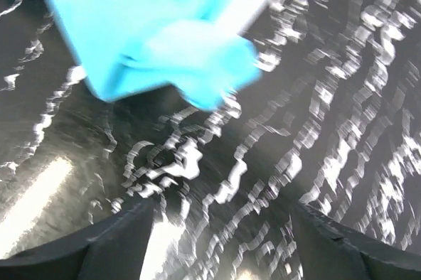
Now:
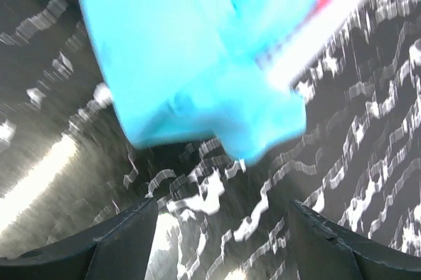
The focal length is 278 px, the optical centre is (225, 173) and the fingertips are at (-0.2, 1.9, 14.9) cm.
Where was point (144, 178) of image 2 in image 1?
[123, 150]
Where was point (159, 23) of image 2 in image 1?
out of view
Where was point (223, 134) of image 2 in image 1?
[182, 84]
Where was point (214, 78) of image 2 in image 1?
[164, 27]
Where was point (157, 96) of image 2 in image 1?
[116, 48]
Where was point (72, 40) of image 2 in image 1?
[40, 28]
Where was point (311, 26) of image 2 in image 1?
out of view
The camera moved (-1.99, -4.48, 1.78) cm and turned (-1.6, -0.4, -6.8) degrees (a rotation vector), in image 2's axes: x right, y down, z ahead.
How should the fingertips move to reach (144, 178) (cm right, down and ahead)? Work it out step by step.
In image 1: (123, 150)
Lens distortion: small
Corrected for the turn = (123, 150) rotated by (1.6, 0.4, 6.8) degrees = (129, 130)
Parallax in y = 130 − 178 = -48 px
Pixels from centre = 130 − 173 = -43 px
Depth = (focal length × move down − pixels from centre × move ahead) ÷ parallax = (278 × (-4.48) − (-43) × 1.78) ÷ (-48) = (-1245.44 − (-76.54)) ÷ (-48) = -1168.9 ÷ (-48) = 24.4 cm
Right of the camera = (x − centre x) × depth ÷ focal length = (144 − 225) × 24.4 ÷ 278 = -7.1 cm
Down from the camera = (y − centre y) × depth ÷ focal length = (178 − 173) × 24.4 ÷ 278 = 0.4 cm
Offset = (right, down, depth) − fingertips = (-7.1, 0.4, 24.4) − (-0.2, 1.9, 14.9) = (-6.9, -1.5, 9.5) cm
Between the fingers? no
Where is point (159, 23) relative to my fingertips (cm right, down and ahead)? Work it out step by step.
In image 1: out of view, so can't triangulate
Estimated depth ≈ 13.3 cm
Right of the camera = (x − centre x) × depth ÷ focal length = (159 − 225) × 13.3 ÷ 278 = -3.2 cm
Down from the camera = (y − centre y) × depth ÷ focal length = (23 − 173) × 13.3 ÷ 278 = -7.2 cm
Offset = (right, down, depth) − fingertips = (-3.2, -7.2, 13.3) − (-0.2, 1.9, 14.9) = (-3.0, -9.1, -1.6) cm
Between the fingers? no
